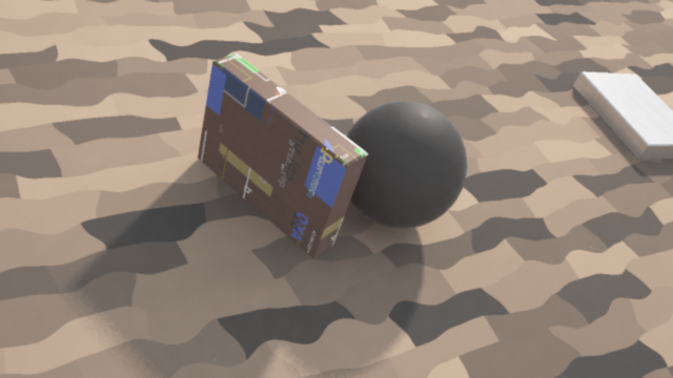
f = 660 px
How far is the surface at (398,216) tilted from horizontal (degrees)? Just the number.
77
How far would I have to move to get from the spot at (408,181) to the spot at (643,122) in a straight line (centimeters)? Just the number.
22
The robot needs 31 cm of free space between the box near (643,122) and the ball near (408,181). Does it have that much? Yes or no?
No
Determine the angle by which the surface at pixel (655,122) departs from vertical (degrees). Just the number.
90
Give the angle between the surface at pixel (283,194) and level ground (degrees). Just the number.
90
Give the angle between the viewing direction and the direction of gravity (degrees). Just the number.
49
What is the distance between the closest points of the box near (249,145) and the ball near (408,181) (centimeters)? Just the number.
1
